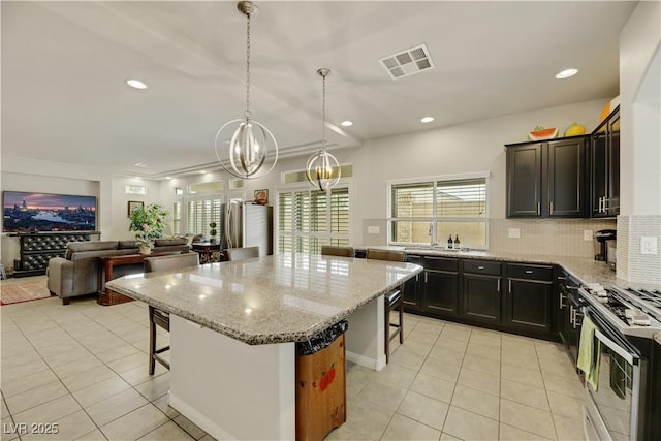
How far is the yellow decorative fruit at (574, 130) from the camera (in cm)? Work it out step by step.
Edge pixels: (565, 131), (585, 129)
Real size ≈ 24.3 cm
Apparent size = √((585 − 565)² + (131 − 129)²) = 20 px
Focal length ≈ 280 px
Depth = focal length × real size / apparent size = 280 × 24.3 / 20 = 340.2 cm
